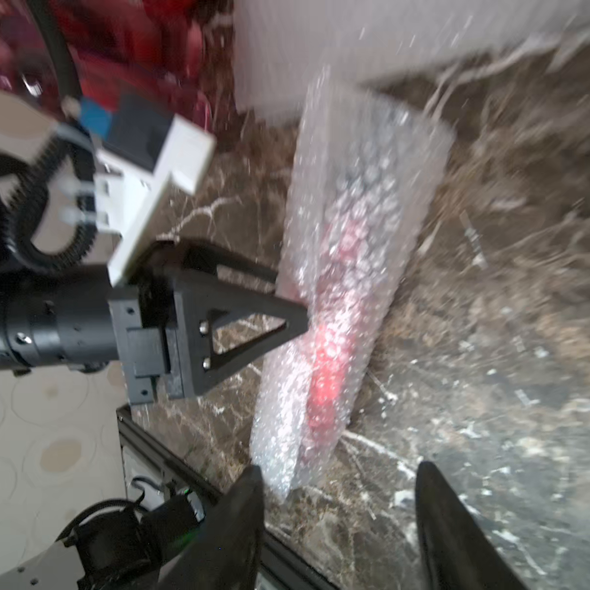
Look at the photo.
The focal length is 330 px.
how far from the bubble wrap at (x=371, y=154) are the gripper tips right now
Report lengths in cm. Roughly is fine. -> It measures 16 cm.
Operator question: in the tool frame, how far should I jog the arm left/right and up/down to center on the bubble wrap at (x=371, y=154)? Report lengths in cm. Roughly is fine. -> Shift 2 cm right and 7 cm up.
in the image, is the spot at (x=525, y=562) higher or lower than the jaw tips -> In the image, the spot at (x=525, y=562) appears lower than the jaw tips.
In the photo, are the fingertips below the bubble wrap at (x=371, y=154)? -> Yes.
